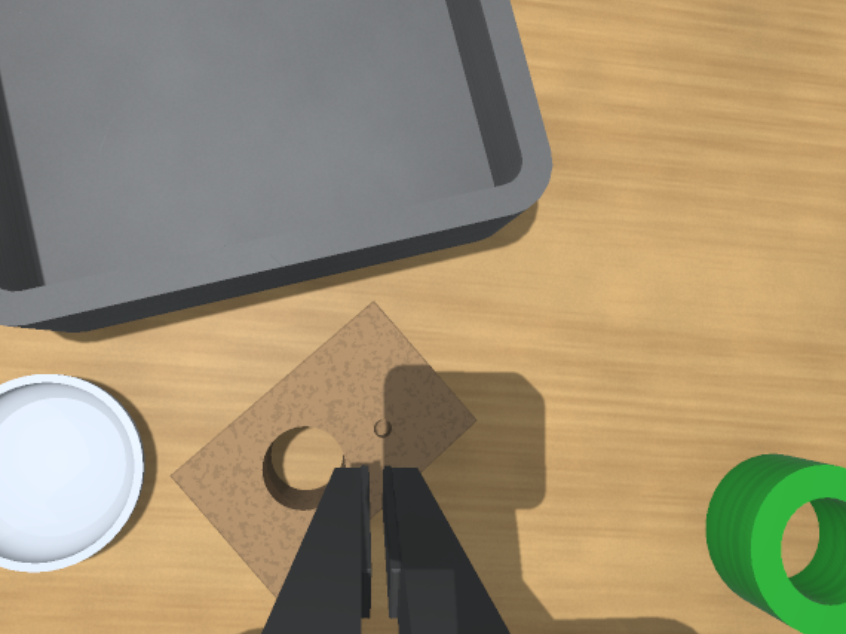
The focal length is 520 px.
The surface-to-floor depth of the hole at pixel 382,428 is 0.6 cm.
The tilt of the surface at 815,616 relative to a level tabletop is 0°.
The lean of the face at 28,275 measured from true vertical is 0°.
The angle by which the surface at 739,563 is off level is 90°.
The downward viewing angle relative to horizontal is 79°.
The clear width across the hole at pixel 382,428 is 0.5 cm.
